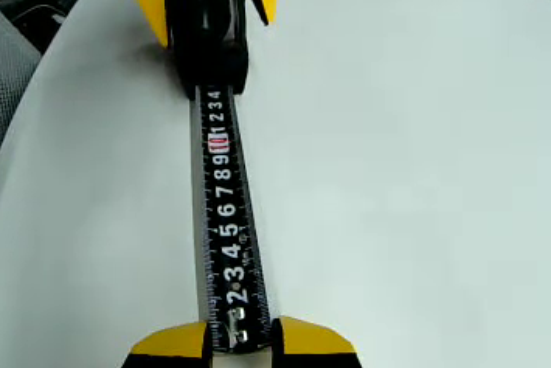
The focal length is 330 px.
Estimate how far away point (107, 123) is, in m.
0.197
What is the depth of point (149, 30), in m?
0.262
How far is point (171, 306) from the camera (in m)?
0.132
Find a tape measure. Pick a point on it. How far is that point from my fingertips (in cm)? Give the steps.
Where the fingertips would meet: pixel (253, 307), depth ≈ 12.5 cm
Tape measure: pixel (233, 272), depth ≈ 12.9 cm
Forward = object depth − fingertip depth = 12.9 − 12.5 = 0.4 cm
Right of the fingertips ≈ -0.8 cm
Down from the fingertips ≈ -1.5 cm
Total distance = √(forward² + right² + down²) = √(0.4² + (-0.8)² + (-1.5)²) = 1.7 cm
